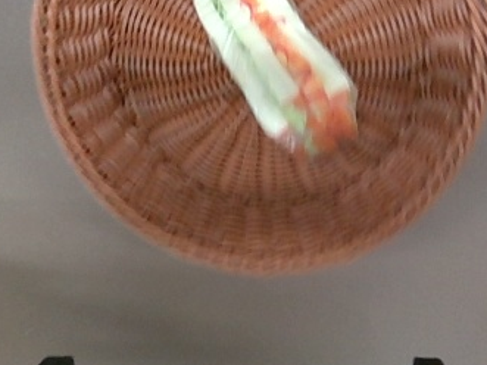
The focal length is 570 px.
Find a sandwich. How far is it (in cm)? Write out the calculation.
Pixel: (271, 65)
Endpoints: (234, 80), (305, 27)
Size in the image = √((305 - 234)² + (80 - 27)²) = 89 px
Physical size ≈ 4.9 cm
Distance = focal length · physical size / size in the image = 570 · 4.9 / 89 = 31.4 cm
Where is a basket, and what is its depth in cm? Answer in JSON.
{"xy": [109, 161], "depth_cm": 40.1}
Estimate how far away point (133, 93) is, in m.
0.415
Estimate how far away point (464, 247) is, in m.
0.460
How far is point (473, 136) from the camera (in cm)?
37.0
